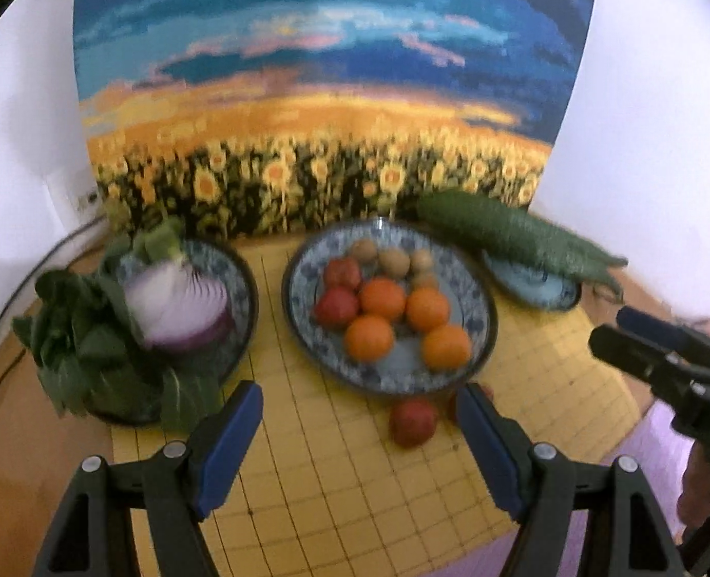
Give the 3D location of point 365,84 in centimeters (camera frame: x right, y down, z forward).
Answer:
(0.8, -16.6, 21.7)

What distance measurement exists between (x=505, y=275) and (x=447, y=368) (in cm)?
14.8

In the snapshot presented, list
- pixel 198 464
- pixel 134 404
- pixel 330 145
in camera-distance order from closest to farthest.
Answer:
pixel 198 464 → pixel 134 404 → pixel 330 145

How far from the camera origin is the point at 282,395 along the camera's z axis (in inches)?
7.84

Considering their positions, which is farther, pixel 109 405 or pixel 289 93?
pixel 289 93

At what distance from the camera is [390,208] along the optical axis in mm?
319

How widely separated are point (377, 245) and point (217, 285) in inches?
6.10

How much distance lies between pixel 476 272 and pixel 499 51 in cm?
22.1

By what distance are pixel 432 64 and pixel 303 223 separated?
19.3cm

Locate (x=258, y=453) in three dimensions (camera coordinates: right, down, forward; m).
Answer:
(-0.061, 0.103, 0.171)

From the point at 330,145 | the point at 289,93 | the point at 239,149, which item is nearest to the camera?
the point at 289,93

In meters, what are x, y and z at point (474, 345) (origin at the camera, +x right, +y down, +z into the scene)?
(0.093, 0.044, 0.231)

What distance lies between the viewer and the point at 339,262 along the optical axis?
0.780ft

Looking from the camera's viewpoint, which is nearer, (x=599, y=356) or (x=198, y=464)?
(x=198, y=464)

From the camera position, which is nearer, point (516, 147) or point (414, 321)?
point (414, 321)

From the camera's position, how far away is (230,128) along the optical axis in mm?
211

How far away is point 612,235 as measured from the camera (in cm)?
35.5

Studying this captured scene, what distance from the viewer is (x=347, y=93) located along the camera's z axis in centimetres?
21.9

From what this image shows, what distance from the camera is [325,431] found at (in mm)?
188

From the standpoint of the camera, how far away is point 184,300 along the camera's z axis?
17.3 cm

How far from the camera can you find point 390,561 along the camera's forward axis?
136 millimetres

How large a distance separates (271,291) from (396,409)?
13.7 centimetres

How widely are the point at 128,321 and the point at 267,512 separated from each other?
136mm
